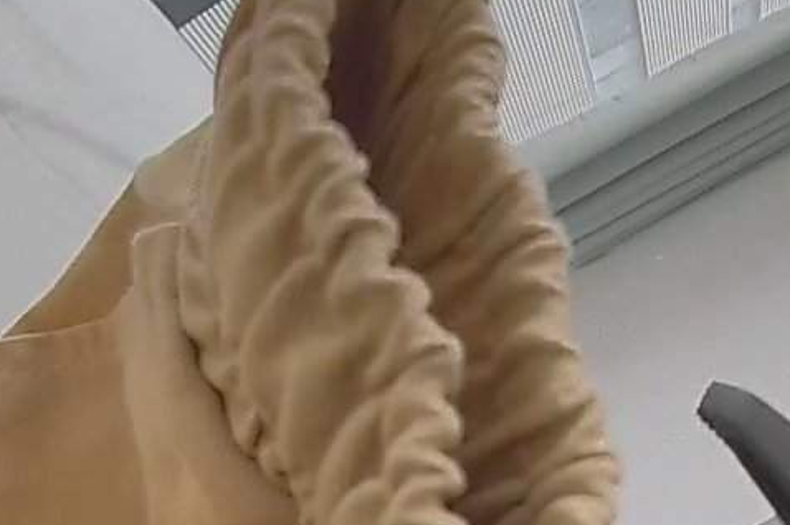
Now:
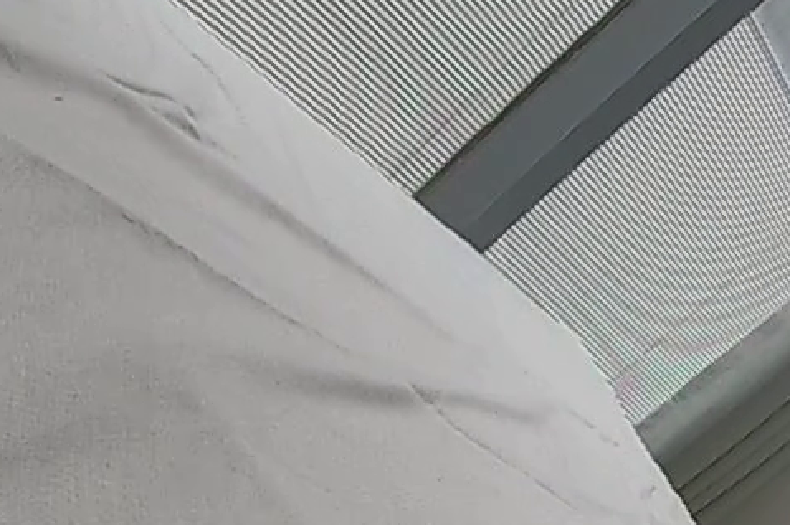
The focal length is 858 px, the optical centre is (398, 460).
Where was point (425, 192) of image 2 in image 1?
out of view
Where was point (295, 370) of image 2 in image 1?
out of view
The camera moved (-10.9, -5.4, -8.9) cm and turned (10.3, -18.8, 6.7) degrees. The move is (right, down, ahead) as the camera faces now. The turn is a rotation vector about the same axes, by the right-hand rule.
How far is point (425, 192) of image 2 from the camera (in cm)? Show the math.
Same point in image 1: out of view, so can't triangulate
Depth by eye ≈ 146.4 cm
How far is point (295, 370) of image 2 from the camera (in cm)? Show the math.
Same point in image 1: out of view, so can't triangulate
Depth by eye ≈ 48.1 cm
